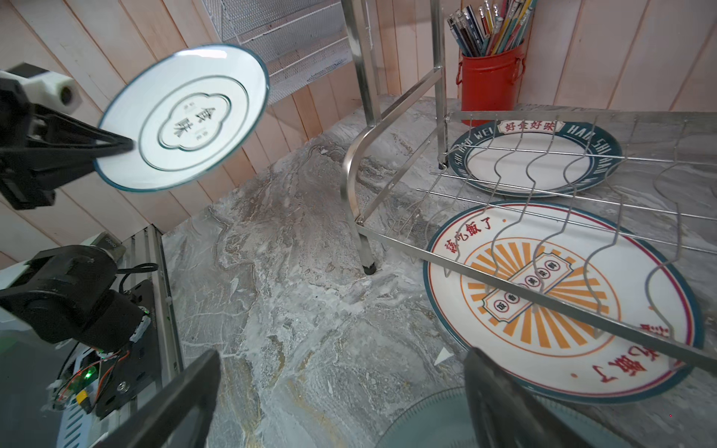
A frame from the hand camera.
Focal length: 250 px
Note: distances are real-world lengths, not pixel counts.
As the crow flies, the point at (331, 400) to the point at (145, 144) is 31.7 centimeters.
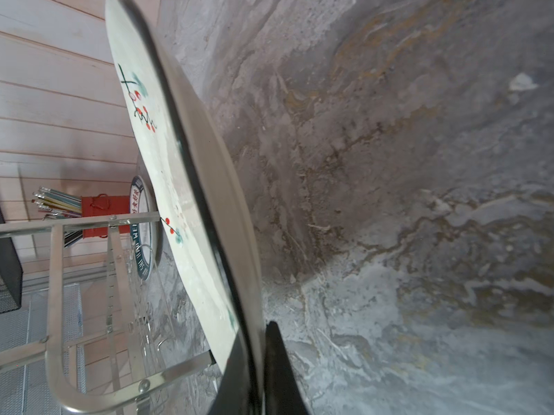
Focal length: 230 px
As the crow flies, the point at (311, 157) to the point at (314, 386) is 14.6 centimeters.
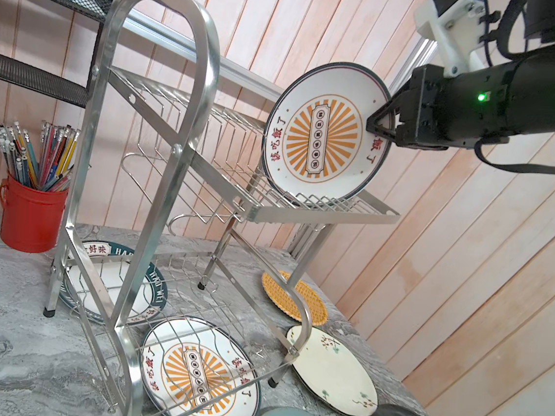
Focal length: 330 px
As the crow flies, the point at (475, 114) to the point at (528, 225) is 55.7 centimeters.
